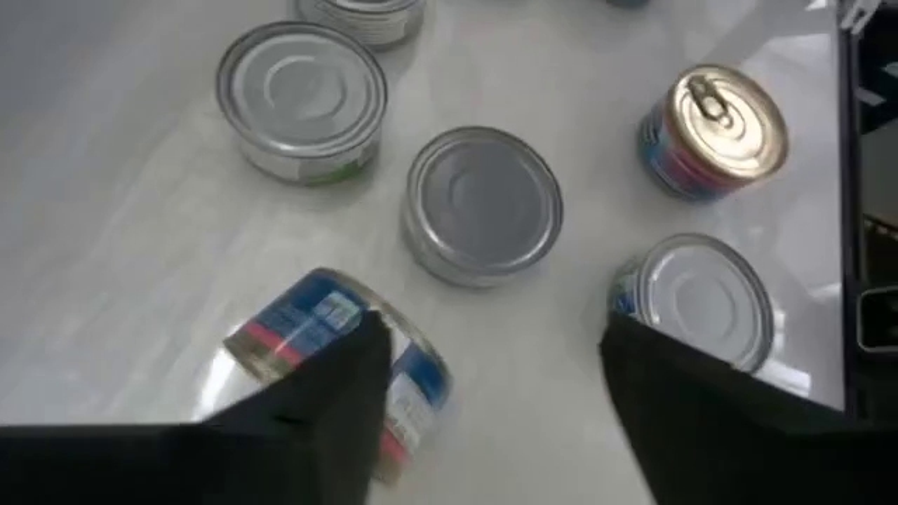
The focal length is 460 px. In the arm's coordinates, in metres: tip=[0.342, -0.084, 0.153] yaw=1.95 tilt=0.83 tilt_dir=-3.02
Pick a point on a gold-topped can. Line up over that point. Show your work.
Gold-topped can: at (713, 126)
Where the gripper would land: (443, 375)
Error right in the image ≈ 0.173 m
Error up in the image ≈ 0.164 m
Image right, in the arm's axes = (cos(yaw), sin(yaw)) = (cos(1.95), sin(1.95)) = (-0.370, 0.929)
Image up, in the arm's axes = (-sin(yaw), cos(yaw)) = (-0.929, -0.370)
Move = error right × image right + error up × image up = 0.173 × (-0.370, 0.929) + 0.164 × (-0.929, -0.370) = (-0.216, 0.100) m
Target = tip + move = (0.342, -0.084) + (-0.216, 0.100) = (0.126, 0.016) m
Distance to move = √((-0.216)² + 0.100²) = 0.238 m
Lined up before the move (within 0.02 m)? 0.238 ≥ 0.02, so no
